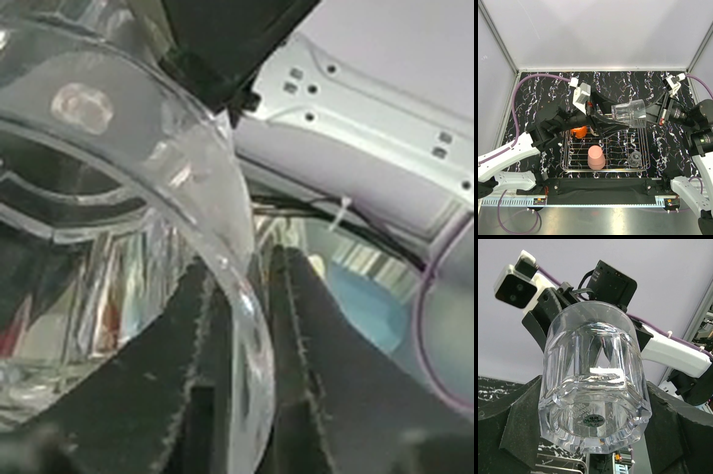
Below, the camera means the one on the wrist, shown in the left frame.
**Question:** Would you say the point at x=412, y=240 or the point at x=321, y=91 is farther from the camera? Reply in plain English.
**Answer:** The point at x=412, y=240 is deeper.

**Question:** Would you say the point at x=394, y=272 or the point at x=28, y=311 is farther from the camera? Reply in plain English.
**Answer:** The point at x=394, y=272 is deeper.

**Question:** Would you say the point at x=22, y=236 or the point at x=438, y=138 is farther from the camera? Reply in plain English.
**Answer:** The point at x=438, y=138 is deeper.

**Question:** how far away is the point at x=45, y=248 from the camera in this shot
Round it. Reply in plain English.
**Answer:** Maybe 18cm.

